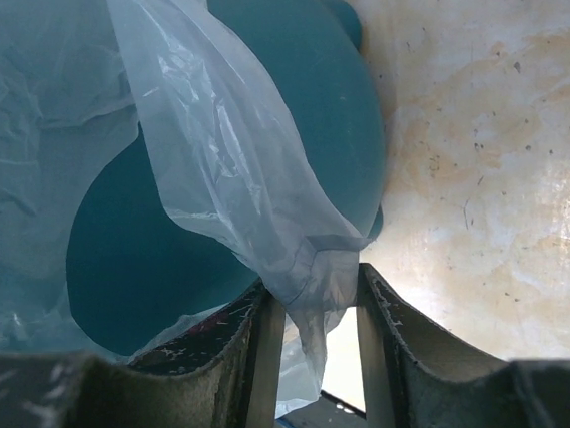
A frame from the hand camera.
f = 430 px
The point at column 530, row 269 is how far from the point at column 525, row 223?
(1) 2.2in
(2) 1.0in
(2) 1.0in
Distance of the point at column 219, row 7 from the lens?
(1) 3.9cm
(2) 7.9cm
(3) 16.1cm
(3) 16.1cm
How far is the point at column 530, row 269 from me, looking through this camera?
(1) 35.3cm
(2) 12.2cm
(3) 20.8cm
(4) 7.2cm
(3) 20.8cm
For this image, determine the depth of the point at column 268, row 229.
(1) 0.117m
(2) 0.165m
(1) 0.117m
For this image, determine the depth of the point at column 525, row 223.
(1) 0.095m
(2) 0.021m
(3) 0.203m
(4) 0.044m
(3) 0.203m
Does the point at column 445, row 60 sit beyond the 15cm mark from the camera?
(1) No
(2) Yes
(2) Yes
